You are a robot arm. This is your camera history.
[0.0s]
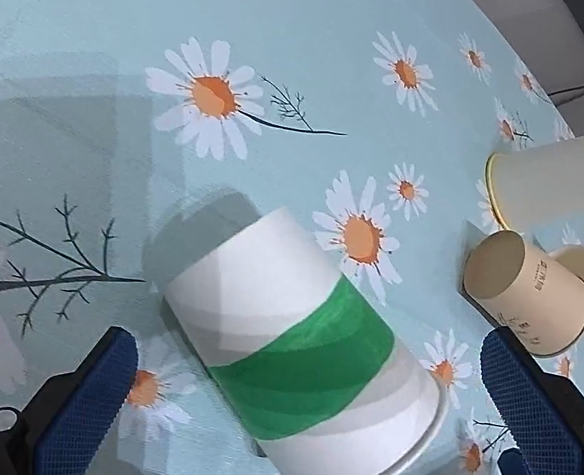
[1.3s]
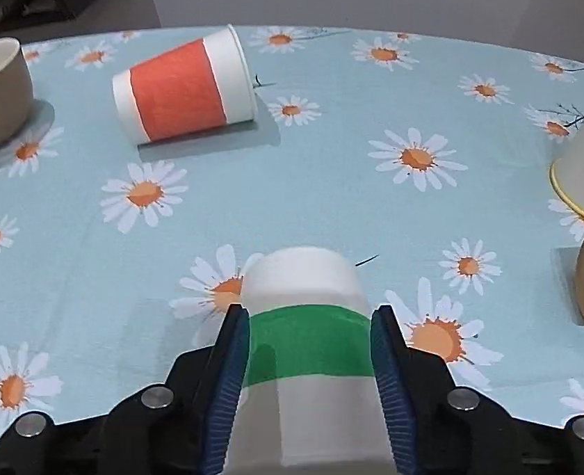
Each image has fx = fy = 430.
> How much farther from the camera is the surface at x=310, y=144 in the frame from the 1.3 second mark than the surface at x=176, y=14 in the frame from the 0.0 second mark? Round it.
4 in
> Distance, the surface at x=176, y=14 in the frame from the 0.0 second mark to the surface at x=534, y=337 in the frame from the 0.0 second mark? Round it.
about 12 in
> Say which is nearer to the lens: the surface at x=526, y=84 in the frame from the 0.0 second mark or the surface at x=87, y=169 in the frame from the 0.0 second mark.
the surface at x=87, y=169 in the frame from the 0.0 second mark
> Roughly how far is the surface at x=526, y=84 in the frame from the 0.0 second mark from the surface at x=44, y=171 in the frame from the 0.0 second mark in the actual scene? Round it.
about 20 in
